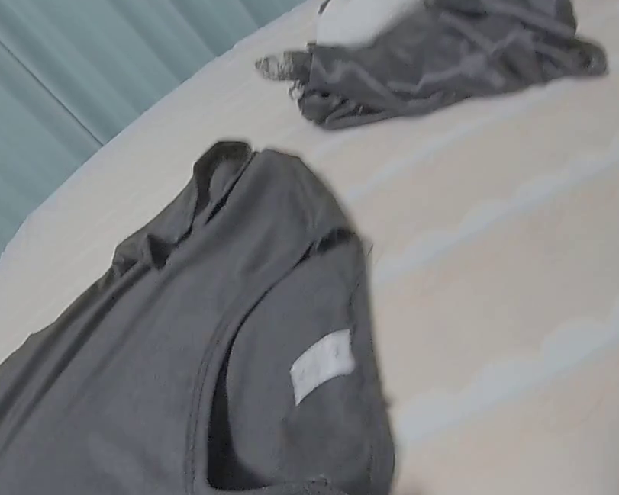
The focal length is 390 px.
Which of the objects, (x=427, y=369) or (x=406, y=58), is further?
(x=406, y=58)

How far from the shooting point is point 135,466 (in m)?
0.166

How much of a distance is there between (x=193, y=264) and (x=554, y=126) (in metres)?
0.234

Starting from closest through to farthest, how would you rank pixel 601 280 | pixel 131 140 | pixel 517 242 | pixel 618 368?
pixel 618 368, pixel 601 280, pixel 517 242, pixel 131 140

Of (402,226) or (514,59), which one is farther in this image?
(514,59)

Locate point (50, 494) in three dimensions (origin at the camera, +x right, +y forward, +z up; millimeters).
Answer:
(-161, 181, -144)

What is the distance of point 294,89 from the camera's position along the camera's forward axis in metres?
0.362

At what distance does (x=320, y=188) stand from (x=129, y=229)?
30.3cm

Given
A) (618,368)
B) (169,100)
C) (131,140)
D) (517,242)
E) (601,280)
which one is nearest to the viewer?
(618,368)

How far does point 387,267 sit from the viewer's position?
7.43 inches

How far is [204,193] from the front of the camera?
30.6cm

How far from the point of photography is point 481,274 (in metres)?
0.160

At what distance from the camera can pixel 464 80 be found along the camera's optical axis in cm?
25.2

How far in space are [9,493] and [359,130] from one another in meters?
0.378

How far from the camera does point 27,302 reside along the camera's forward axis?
0.525 meters

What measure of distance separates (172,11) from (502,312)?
161.2 cm

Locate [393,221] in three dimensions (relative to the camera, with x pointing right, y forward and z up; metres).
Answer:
(0.044, 0.210, 0.014)

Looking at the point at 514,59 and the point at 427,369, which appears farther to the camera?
the point at 514,59

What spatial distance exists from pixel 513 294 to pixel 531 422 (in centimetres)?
5.3

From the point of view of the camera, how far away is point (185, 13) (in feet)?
4.480

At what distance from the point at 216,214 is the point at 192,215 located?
0.97 inches

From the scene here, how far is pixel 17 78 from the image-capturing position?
4.449ft

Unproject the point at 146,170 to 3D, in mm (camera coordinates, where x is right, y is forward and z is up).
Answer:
(-248, 595, 126)
